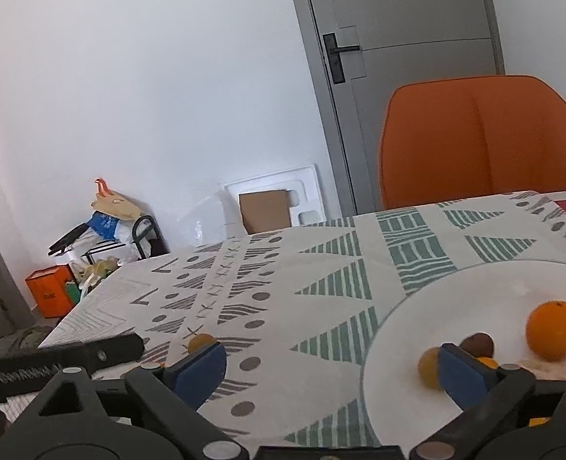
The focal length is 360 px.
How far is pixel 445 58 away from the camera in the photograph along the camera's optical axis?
1.380 m

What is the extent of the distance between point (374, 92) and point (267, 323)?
1436mm

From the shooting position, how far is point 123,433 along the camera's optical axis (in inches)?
2.23

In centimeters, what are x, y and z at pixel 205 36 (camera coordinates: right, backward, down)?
(-39.0, -152.8, -91.3)

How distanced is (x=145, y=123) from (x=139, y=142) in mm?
109

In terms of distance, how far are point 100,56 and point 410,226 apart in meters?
1.910

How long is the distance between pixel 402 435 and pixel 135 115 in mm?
1921

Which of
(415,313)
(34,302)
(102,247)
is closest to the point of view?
(415,313)

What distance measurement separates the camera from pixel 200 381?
0.108 meters

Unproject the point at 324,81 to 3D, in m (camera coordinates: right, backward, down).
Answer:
(0.169, -1.526, -0.667)

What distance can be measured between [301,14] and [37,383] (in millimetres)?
1653

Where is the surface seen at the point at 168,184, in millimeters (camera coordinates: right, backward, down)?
(-609, -1856, -247)

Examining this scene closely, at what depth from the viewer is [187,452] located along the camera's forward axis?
0.055 m

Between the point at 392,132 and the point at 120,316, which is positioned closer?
the point at 120,316

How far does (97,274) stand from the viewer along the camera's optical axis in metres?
1.817

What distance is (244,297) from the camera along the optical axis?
373 millimetres

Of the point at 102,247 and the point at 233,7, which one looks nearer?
the point at 233,7

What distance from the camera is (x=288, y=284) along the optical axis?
37.7cm

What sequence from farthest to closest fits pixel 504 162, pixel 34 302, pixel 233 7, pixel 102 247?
pixel 34 302 > pixel 102 247 > pixel 233 7 > pixel 504 162

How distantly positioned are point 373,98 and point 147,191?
4.102ft

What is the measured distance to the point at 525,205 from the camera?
1.280 ft

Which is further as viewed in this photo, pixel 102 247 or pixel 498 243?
pixel 102 247

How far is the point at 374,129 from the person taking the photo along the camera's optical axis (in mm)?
1572
